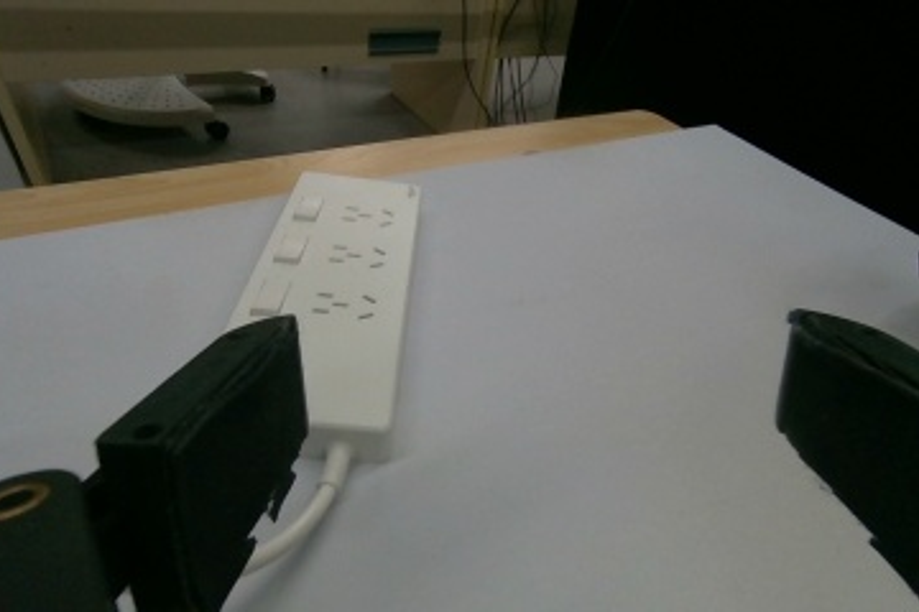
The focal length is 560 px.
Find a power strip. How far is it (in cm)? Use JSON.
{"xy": [330, 276], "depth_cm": 30.8}
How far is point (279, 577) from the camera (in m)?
0.21
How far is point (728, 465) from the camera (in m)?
0.28
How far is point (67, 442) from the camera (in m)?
0.24
